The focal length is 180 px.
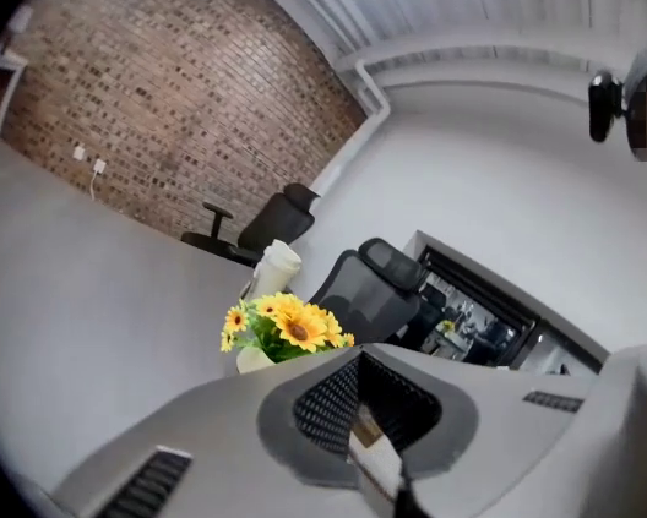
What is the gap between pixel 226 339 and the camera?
0.779 ft

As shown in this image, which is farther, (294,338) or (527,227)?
(527,227)

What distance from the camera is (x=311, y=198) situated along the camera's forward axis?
1253mm

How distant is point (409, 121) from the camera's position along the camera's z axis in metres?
1.460

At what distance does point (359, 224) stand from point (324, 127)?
1163 mm

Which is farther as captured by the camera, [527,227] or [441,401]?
[527,227]

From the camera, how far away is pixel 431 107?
1237 millimetres

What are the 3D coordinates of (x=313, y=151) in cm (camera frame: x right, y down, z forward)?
(-14.1, -112.7, 177.9)

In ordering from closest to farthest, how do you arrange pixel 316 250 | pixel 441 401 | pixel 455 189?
1. pixel 441 401
2. pixel 455 189
3. pixel 316 250

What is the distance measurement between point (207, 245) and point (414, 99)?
85.90 inches

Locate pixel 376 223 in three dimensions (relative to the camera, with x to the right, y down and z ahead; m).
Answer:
(0.394, -0.267, 1.315)

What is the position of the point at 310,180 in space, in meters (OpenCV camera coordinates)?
(-0.160, -0.865, 1.958)

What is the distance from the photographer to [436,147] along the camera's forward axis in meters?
1.161

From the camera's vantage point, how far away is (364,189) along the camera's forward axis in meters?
1.526

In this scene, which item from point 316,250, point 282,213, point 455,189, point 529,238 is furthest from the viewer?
point 316,250

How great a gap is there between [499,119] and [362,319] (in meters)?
1.834

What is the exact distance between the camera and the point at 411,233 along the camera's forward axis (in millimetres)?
1094

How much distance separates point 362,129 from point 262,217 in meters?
1.227

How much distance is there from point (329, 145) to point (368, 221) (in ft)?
3.572

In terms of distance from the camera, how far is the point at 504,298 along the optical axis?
0.732m

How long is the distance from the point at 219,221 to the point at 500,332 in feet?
6.626

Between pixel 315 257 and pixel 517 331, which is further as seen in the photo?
pixel 315 257

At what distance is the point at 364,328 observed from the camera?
84.1 centimetres
